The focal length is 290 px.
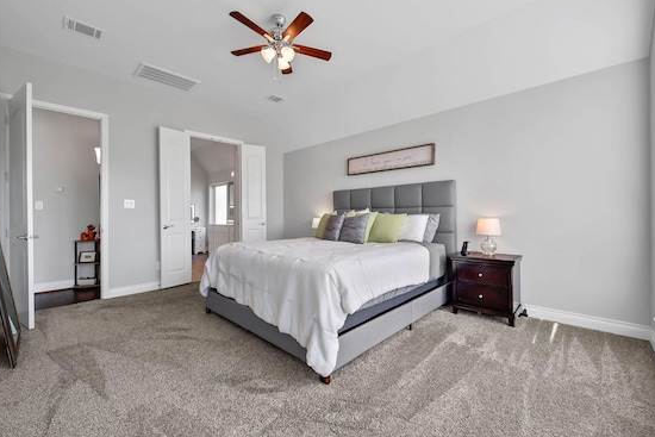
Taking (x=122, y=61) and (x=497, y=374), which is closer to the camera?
(x=497, y=374)

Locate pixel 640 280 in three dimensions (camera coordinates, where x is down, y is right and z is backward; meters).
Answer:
(0.54, 2.71, -2.36)

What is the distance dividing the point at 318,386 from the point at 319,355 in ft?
0.63

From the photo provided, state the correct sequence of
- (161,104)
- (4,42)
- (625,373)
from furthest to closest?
(161,104), (4,42), (625,373)

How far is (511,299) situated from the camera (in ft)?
8.74

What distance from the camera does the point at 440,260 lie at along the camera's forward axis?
125 inches

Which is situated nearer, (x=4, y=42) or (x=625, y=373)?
(x=625, y=373)

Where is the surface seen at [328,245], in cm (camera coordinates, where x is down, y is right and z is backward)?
(29, 2, -306)

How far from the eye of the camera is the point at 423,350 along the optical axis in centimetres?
224

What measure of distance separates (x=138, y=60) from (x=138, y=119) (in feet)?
3.01

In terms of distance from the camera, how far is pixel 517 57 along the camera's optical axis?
2761mm

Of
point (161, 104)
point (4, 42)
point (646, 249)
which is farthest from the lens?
point (161, 104)

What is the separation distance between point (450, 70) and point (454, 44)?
0.29 m

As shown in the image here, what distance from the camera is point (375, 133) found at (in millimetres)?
4365

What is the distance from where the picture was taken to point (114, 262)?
13.3ft

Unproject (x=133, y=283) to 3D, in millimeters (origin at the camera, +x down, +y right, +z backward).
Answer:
(915, -2662, -4216)

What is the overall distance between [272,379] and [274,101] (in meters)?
4.09

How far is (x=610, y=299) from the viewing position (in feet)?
8.16

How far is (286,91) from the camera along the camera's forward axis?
14.2 ft

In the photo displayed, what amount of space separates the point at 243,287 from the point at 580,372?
257 centimetres

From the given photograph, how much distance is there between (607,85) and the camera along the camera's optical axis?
8.23 ft

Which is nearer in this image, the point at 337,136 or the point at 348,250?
the point at 348,250

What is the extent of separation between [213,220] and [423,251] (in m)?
7.49
